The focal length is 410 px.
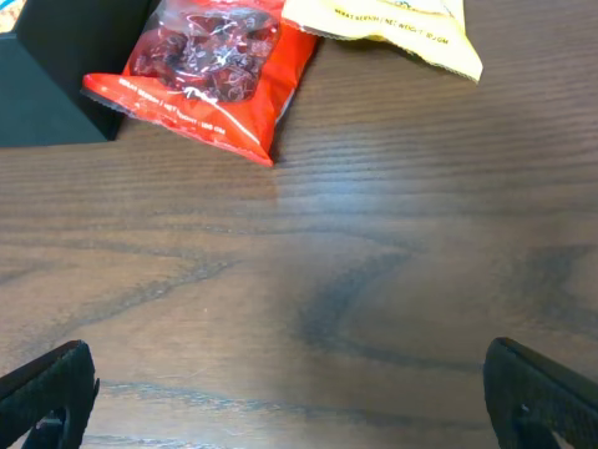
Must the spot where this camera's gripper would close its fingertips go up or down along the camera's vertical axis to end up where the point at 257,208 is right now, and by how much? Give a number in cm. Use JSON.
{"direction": "up", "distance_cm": 4.2}

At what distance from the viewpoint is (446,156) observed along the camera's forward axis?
20.7cm

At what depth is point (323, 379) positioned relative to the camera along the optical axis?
171 mm

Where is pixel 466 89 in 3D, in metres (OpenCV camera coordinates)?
(0.091, -0.074, 0.222)

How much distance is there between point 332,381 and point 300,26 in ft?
0.563

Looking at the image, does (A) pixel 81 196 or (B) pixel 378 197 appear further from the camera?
(A) pixel 81 196

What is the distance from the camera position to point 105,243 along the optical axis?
21.2 centimetres

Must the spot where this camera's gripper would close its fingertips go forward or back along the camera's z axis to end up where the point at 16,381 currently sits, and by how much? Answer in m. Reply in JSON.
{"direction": "back", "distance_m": 0.023}

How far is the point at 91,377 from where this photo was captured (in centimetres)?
9.4

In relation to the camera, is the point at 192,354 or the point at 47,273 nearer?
the point at 192,354

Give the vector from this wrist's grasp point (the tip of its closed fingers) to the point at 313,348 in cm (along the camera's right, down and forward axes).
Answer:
(1.0, 2.0, 8.2)

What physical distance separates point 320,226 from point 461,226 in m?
0.066

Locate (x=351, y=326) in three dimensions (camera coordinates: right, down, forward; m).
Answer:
(0.023, 0.044, 0.178)

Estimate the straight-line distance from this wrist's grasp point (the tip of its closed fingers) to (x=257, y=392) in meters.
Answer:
0.087

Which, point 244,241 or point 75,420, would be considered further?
point 244,241

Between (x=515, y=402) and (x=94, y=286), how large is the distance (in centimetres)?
19.1

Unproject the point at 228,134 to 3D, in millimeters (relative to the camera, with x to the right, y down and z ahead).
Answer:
(-35, -45, 200)

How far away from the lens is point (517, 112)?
8.35 inches

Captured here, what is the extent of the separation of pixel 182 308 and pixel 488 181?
0.160 meters

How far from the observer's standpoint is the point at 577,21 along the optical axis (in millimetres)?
232

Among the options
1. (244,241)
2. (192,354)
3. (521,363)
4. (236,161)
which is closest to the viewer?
(521,363)

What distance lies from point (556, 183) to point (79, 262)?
0.793 feet

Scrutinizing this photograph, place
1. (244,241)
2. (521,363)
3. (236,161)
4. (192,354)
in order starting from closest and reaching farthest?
1. (521,363)
2. (192,354)
3. (244,241)
4. (236,161)

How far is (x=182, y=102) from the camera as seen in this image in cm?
20.1

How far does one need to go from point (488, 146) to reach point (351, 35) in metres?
0.089

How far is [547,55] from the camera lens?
0.225 meters

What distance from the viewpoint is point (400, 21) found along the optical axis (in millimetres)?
209
